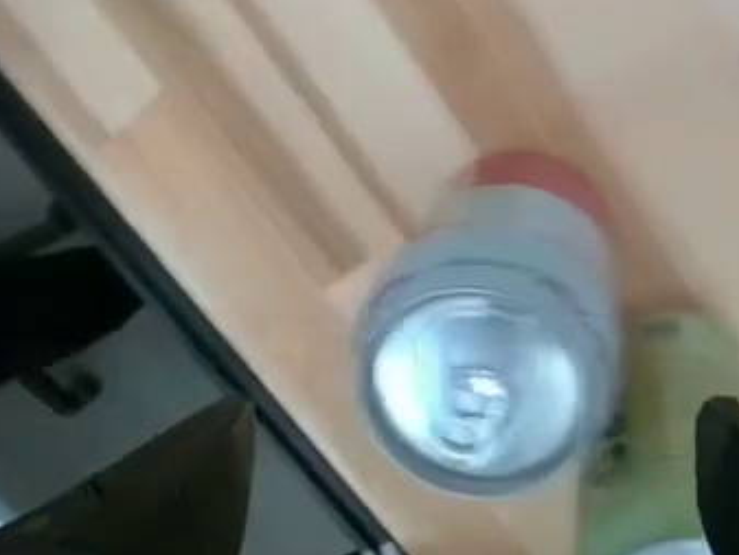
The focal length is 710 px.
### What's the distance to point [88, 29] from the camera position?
The depth is 299 mm.

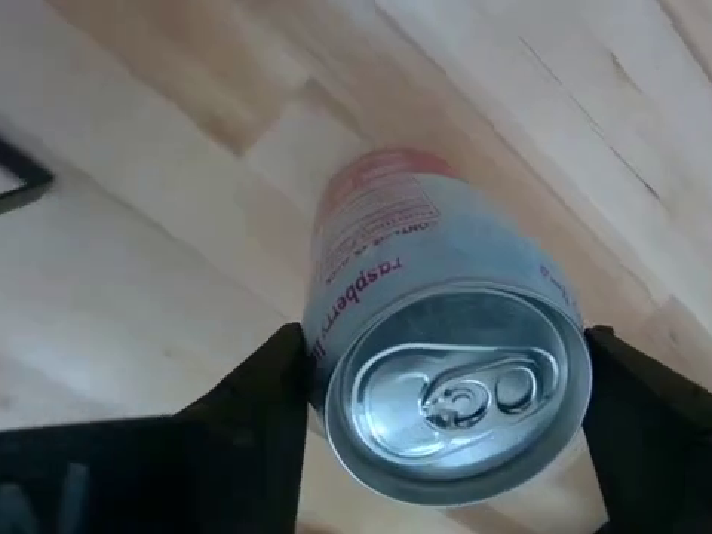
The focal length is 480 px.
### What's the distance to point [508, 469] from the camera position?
The depth is 99 mm.

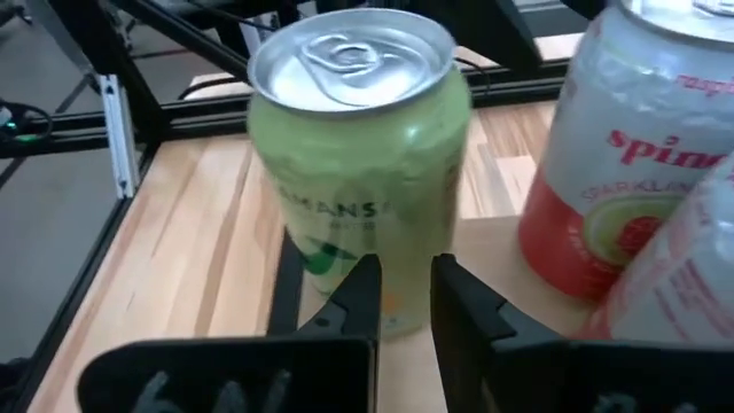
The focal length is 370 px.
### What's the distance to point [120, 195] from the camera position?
The depth is 468 mm.

